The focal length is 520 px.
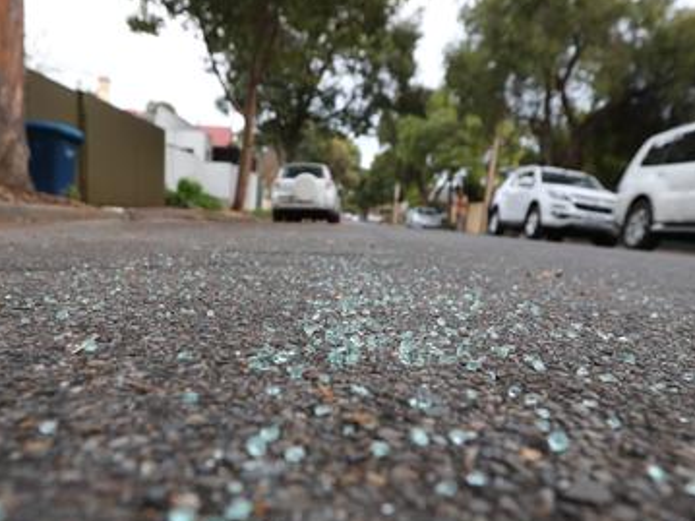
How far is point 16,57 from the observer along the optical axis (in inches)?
218

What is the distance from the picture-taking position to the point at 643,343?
142cm

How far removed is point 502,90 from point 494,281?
14.6 m

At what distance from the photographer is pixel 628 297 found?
2.33m

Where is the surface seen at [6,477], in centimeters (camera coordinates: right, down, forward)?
(-37, 23, 52)

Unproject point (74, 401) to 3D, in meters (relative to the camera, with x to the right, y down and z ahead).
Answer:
(-0.41, 0.21, 0.74)

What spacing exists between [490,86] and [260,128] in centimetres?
1265

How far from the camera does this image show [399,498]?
0.57 metres

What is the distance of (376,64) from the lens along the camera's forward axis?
21.4m

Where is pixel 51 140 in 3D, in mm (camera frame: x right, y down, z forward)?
(-3981, -1603, 6771)

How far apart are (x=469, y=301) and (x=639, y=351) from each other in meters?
0.69

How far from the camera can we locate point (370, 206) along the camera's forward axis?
65.3 metres

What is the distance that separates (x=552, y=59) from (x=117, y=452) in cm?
1556

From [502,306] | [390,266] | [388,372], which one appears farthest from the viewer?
[390,266]

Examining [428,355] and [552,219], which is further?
[552,219]

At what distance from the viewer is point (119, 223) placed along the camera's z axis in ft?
19.9

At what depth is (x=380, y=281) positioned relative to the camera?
2401mm

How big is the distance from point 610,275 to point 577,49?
1338cm

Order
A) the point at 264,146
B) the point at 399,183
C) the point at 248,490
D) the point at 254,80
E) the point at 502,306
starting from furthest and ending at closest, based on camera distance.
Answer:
the point at 399,183, the point at 264,146, the point at 254,80, the point at 502,306, the point at 248,490

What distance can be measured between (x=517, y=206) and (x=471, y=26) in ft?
24.0

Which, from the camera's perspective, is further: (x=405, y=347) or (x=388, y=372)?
(x=405, y=347)

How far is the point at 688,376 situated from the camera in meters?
1.12

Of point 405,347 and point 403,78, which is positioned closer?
point 405,347
